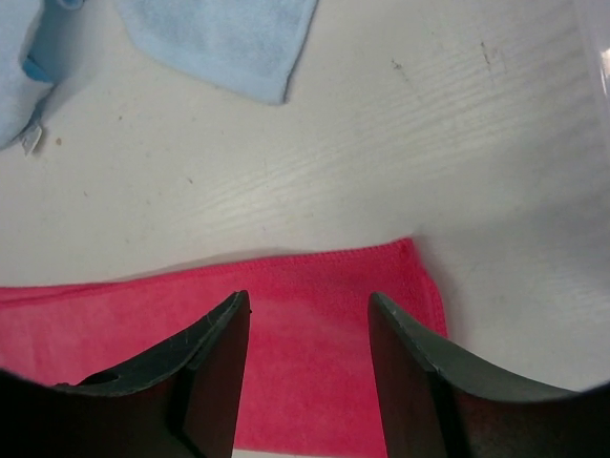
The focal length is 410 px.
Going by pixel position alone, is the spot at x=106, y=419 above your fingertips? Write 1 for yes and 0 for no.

0.

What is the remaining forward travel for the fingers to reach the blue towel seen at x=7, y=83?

About 21.3 cm.

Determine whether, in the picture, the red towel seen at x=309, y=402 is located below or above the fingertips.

The red towel seen at x=309, y=402 appears below the fingertips in the picture.

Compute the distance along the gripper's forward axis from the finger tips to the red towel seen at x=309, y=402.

Around 2.0 cm to go.

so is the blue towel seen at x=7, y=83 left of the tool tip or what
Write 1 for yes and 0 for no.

1

